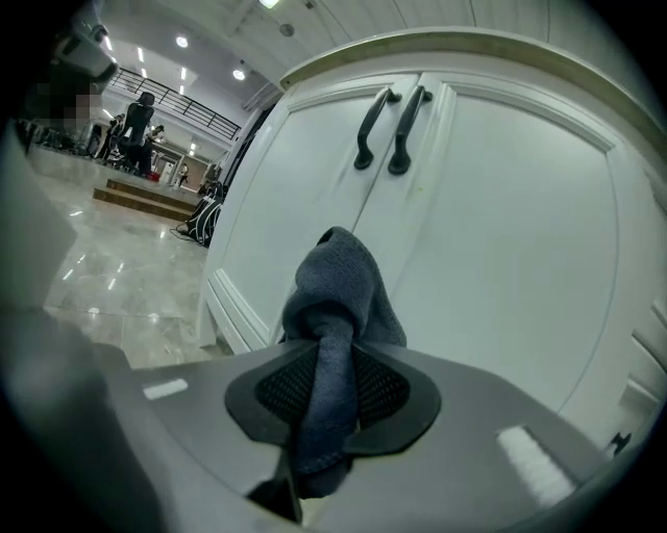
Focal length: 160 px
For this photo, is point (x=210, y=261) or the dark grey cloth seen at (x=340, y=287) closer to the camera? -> The dark grey cloth seen at (x=340, y=287)
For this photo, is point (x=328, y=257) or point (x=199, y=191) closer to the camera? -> Point (x=328, y=257)
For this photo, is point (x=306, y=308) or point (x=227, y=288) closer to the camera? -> Point (x=306, y=308)
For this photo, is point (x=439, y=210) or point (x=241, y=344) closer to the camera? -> Point (x=439, y=210)
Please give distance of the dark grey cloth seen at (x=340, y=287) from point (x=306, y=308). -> 2.7 centimeters
